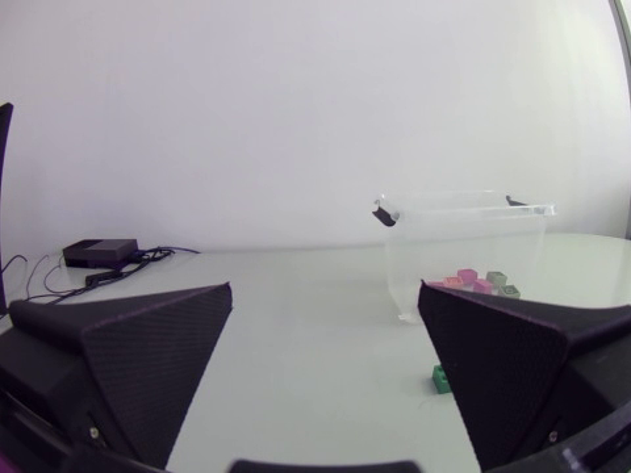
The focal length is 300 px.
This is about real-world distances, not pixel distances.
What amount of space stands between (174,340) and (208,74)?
82.2cm

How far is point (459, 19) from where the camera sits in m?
0.638

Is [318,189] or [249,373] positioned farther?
[318,189]

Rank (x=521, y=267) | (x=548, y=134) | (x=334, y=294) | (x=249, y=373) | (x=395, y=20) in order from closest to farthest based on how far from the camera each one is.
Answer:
1. (x=249, y=373)
2. (x=521, y=267)
3. (x=334, y=294)
4. (x=395, y=20)
5. (x=548, y=134)

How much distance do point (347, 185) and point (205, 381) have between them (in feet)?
1.970

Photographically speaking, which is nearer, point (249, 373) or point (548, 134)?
point (249, 373)

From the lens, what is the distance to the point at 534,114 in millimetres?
715

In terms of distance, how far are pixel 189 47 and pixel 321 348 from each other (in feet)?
2.709

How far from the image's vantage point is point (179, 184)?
0.776m

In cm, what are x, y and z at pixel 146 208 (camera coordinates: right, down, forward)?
(-50.9, -7.7, 79.3)

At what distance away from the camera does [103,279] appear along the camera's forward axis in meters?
0.600

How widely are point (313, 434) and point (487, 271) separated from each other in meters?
0.331

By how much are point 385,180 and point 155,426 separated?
781 millimetres

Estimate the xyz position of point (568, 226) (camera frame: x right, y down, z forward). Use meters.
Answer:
(0.943, -0.015, 0.818)

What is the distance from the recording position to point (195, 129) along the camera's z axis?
736 millimetres

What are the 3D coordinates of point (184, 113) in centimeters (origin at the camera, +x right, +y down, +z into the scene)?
(-36.8, -33.5, 72.3)

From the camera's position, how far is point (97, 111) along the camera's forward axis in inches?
27.85

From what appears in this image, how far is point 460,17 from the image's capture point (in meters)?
0.637

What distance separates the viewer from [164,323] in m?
0.066

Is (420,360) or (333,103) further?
(333,103)

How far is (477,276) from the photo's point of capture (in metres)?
0.398

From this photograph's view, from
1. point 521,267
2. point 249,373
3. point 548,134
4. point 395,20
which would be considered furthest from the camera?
point 548,134

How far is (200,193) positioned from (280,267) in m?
0.317
